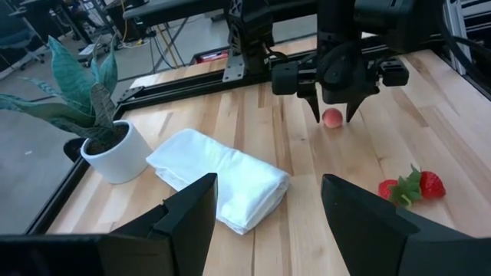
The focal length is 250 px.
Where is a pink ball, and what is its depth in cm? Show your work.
Position in the image: (331, 115)
Endpoints: (322, 118), (342, 118)
Size in pixels = 342 - 322 = 20 px
Actual size ≈ 3.2 cm
Distance = focal length · actual size / size in pixels = 250 · 3.2 / 20 = 40.0 cm
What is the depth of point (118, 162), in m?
0.424
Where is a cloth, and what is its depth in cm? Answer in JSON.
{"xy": [189, 156], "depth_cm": 41.4}
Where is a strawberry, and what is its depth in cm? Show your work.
Position in the image: (432, 187)
Endpoints: (420, 186), (435, 174)
Size in pixels = √((435 - 420)² + (186 - 174)²) = 19 px
Actual size ≈ 2.3 cm
Distance = focal length · actual size / size in pixels = 250 · 2.3 / 19 = 30.3 cm
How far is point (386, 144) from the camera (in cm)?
36.4
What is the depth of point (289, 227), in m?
0.312
